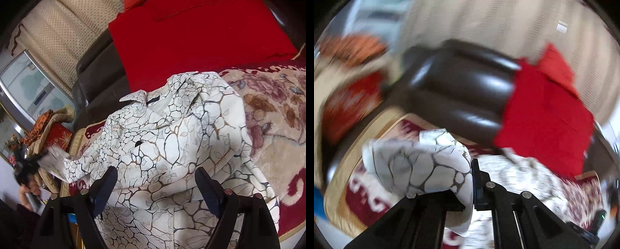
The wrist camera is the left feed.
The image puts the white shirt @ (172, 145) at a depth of 23.3 cm.
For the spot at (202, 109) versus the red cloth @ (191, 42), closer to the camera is the spot at (202, 109).
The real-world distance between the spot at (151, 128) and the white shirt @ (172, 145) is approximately 9.7 cm.
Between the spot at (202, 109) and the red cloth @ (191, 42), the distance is 32.9 cm.
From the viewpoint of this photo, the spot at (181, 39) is 33.2 cm away.
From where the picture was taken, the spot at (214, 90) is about 20.0 cm away.
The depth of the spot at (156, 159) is 24.8 cm.
